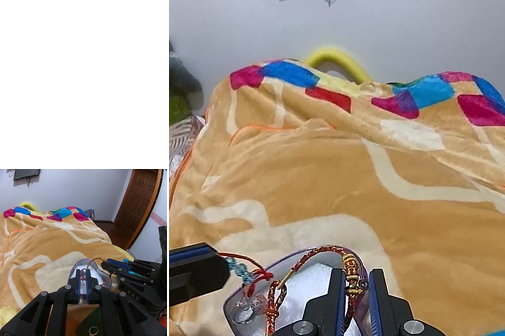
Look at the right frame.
Q: Can you tell me which is farther away, pixel (243, 71) or the orange patchwork blanket @ (402, 172)? Tell me briefly.
A: Pixel (243, 71), by depth.
Q: what depth is pixel (287, 24) at
Tell me briefly.
A: Pixel (287, 24) sits about 1.233 meters away.
Q: How far is the orange patchwork blanket @ (402, 172) located from pixel (354, 172)? Tell me briefly.
A: About 0.049 meters apart.
